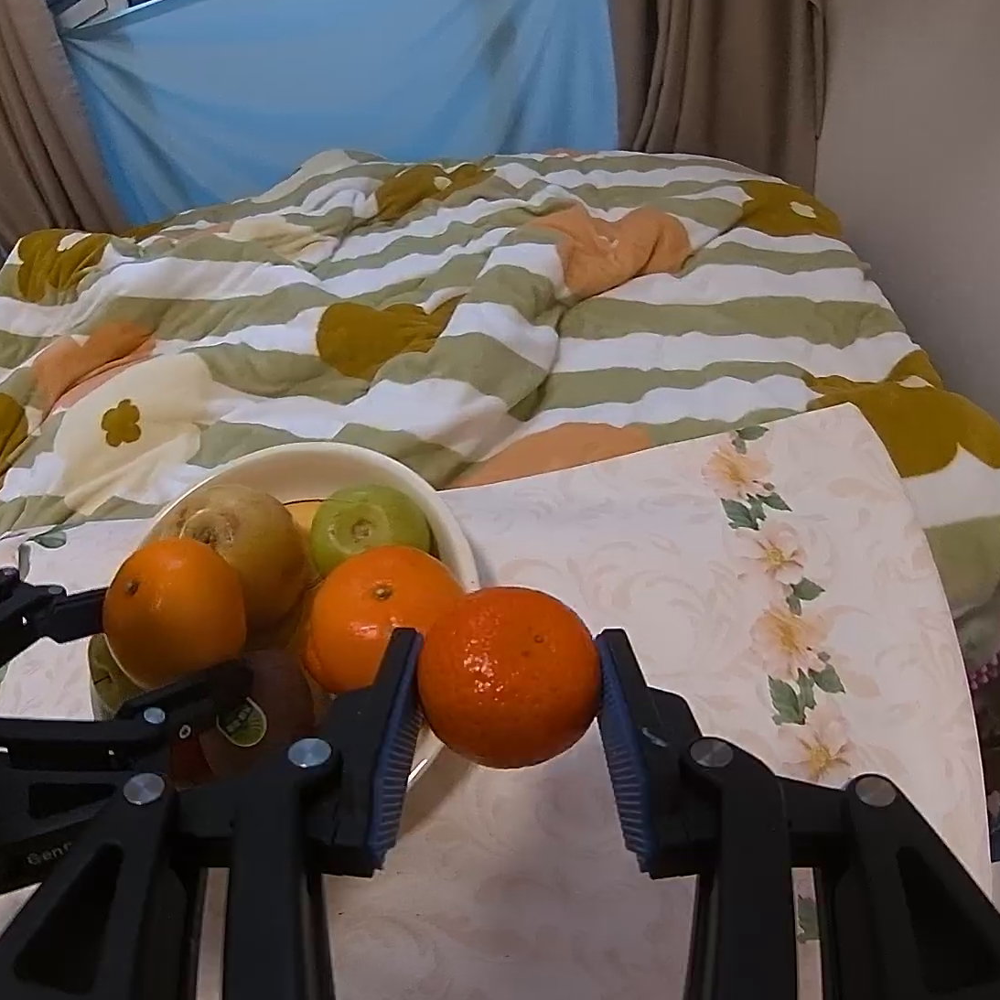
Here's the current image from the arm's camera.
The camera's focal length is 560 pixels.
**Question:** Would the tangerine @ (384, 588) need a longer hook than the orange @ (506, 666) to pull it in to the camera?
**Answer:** yes

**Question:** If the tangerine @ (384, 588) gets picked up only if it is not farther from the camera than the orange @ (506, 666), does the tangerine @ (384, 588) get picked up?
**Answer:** no

